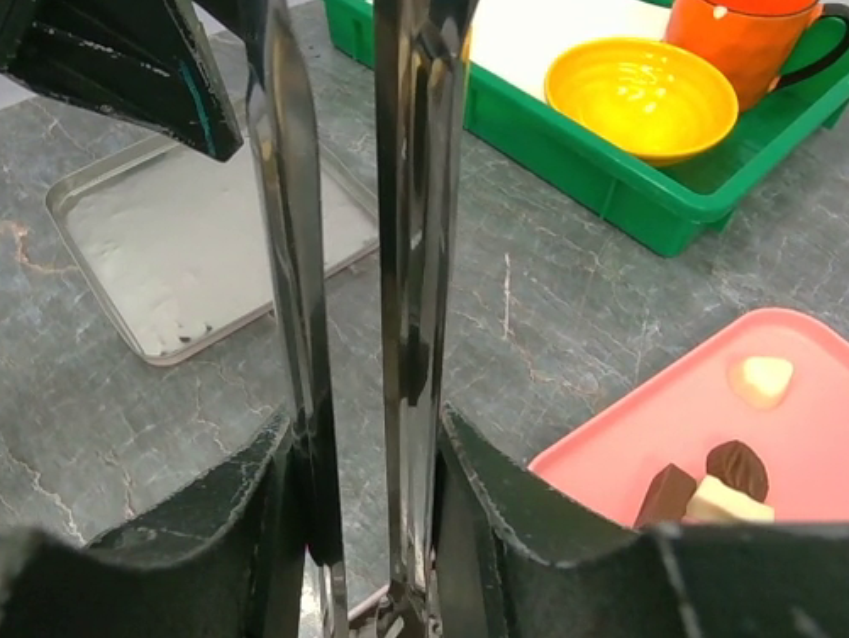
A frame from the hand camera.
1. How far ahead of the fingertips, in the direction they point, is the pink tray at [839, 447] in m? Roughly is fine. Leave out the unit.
0.09
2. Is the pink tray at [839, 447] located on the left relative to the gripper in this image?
no
